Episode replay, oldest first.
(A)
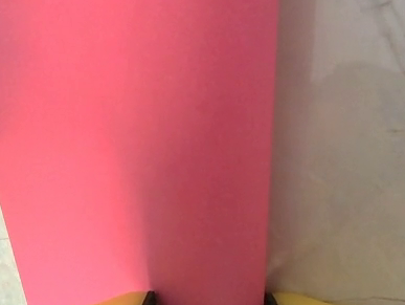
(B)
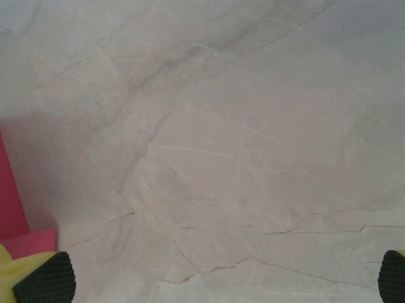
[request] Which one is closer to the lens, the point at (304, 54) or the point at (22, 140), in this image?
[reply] Of the point at (304, 54) and the point at (22, 140), the lower depth value goes to the point at (304, 54).
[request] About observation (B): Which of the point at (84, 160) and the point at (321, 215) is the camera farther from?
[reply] Between the point at (84, 160) and the point at (321, 215), the greater distance from the camera belongs to the point at (84, 160).
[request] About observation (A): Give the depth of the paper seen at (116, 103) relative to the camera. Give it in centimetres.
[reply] The paper seen at (116, 103) is at a depth of 9 cm.
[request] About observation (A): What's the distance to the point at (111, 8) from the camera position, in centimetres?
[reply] Relative to the camera, the point at (111, 8) sits at a depth of 8 cm.
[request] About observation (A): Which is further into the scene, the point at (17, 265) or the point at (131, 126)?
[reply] Of the point at (17, 265) and the point at (131, 126), the one sitting further away is the point at (17, 265).
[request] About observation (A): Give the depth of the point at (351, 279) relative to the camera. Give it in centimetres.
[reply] Looking through the camera, the point at (351, 279) is about 8 cm away.
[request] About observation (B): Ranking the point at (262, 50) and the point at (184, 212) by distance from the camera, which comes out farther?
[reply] Ranking the point at (262, 50) and the point at (184, 212) by depth, the farther comes out as the point at (184, 212).
